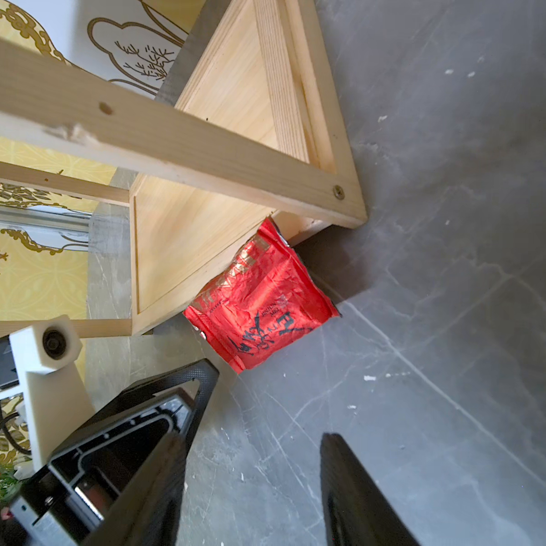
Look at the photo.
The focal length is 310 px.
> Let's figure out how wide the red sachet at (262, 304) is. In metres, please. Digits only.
0.050
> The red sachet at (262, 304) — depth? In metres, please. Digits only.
0.163
